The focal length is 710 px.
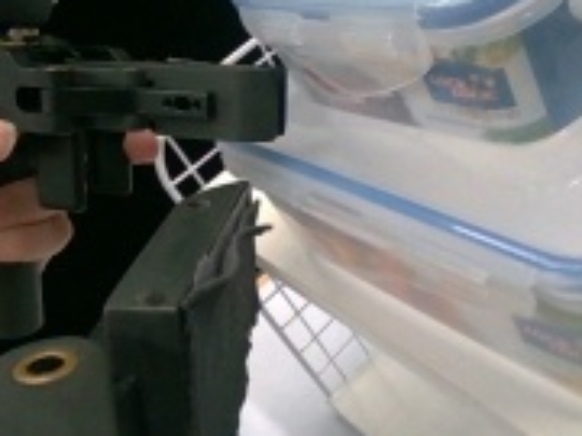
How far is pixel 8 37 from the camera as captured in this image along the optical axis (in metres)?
0.27

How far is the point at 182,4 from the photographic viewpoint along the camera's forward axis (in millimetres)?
1214

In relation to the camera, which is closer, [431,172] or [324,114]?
[431,172]

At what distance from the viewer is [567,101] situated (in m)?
0.18

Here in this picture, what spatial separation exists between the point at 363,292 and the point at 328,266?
0.091 ft

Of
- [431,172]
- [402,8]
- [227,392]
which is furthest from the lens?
[431,172]

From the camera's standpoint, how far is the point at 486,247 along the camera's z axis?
0.17 meters

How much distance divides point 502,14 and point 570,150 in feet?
0.14

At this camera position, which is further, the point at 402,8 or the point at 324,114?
the point at 324,114

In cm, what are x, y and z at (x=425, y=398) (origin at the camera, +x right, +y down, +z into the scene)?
(8.9, 11.9, 46.0)

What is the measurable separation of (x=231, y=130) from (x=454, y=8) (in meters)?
0.09

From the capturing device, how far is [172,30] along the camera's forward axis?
1.23 meters

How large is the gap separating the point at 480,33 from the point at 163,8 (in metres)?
1.12

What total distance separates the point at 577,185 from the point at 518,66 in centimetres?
3.3

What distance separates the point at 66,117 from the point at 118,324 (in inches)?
6.36

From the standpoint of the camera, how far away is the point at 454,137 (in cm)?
20.3

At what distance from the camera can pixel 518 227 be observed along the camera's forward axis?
16.5 cm

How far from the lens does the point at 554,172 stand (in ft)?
0.57

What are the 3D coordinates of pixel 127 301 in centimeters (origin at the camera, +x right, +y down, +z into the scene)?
(-1.6, 0.8, 7.2)

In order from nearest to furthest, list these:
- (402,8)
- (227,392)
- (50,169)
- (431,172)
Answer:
(227,392) < (402,8) < (431,172) < (50,169)

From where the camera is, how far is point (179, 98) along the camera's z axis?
227 millimetres

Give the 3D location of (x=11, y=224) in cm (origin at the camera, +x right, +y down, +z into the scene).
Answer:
(-9.6, 0.2, 25.6)

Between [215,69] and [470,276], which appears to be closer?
[470,276]
